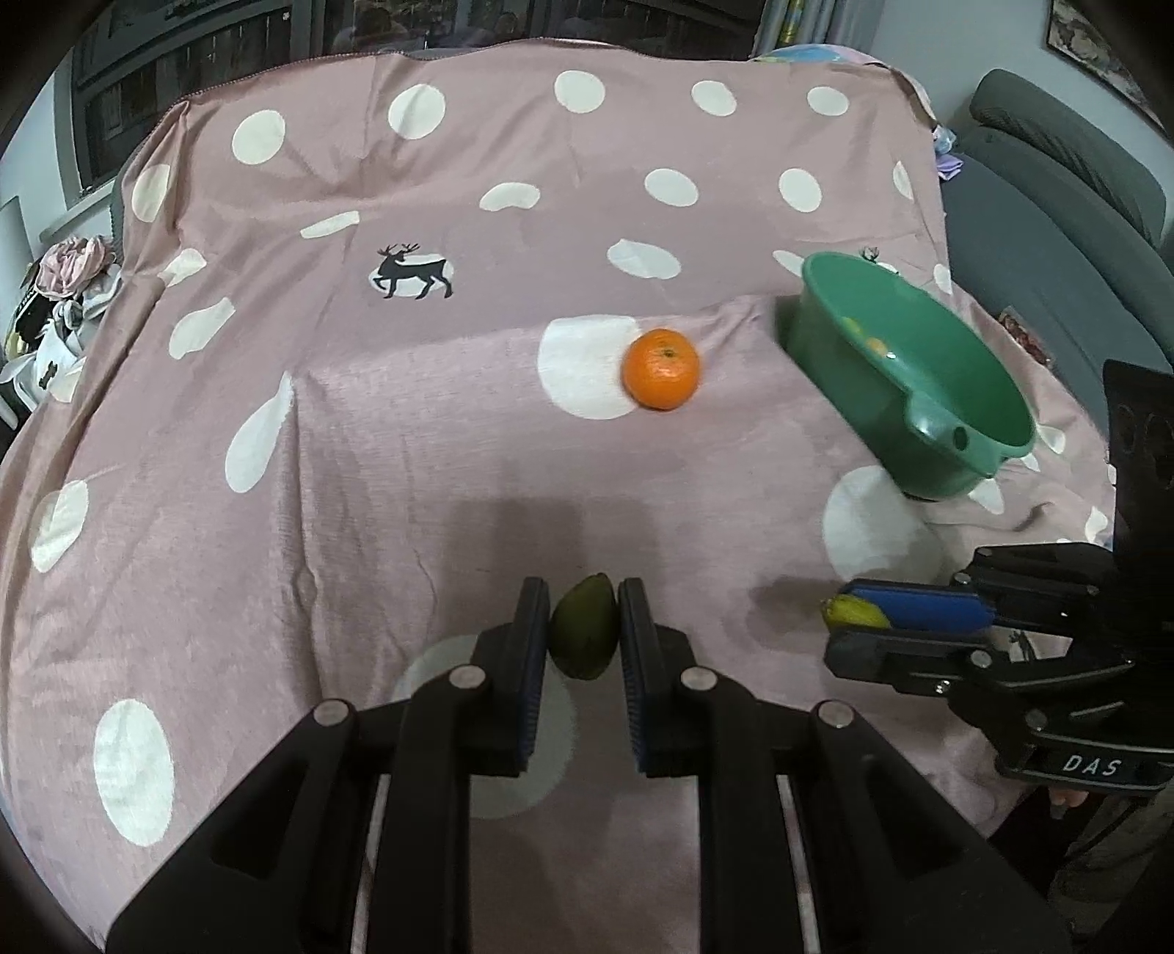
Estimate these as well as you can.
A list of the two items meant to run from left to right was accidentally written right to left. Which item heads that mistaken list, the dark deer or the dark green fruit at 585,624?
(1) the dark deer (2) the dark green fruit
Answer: 2
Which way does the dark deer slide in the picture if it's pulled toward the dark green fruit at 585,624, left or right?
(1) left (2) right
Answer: 2
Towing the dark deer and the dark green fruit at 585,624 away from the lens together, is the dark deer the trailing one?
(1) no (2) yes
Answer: 1
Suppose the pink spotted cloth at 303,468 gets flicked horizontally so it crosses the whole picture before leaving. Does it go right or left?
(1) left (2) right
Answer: 2
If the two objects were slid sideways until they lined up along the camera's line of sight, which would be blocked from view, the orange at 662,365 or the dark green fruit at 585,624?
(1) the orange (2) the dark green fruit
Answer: 1
